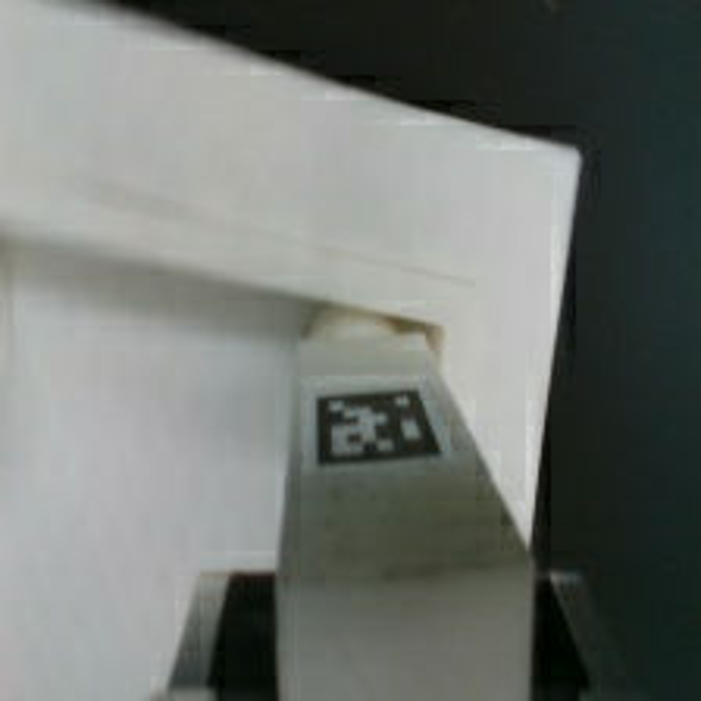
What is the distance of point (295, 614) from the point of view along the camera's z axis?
0.06 m

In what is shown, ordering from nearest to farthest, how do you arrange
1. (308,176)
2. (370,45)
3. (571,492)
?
(308,176) → (370,45) → (571,492)

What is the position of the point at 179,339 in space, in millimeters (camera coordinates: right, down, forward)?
(-50, -1, 142)

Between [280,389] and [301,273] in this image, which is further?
[280,389]

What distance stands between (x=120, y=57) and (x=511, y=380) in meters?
0.10

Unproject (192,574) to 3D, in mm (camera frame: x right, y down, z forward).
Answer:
(-50, 40, 153)

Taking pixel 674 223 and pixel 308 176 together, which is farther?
pixel 674 223

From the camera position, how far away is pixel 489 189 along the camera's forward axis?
11.3cm

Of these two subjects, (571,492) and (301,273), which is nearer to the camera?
(301,273)

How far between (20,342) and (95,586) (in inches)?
1.83

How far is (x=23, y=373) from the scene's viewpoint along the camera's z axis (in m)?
0.14

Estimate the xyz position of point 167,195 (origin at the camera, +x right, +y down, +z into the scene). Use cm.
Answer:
(-4.2, -1.9, 11.0)

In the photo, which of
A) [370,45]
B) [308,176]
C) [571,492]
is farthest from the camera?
[571,492]

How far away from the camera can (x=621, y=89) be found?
0.455 ft

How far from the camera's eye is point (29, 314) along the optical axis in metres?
0.14

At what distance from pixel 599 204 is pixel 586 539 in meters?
0.06

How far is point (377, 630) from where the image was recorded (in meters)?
0.06

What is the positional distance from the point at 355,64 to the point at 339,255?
38mm

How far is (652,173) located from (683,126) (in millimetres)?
11

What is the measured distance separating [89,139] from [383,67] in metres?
0.07

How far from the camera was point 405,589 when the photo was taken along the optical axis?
60mm

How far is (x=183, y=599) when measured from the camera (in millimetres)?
154

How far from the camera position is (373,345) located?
118mm
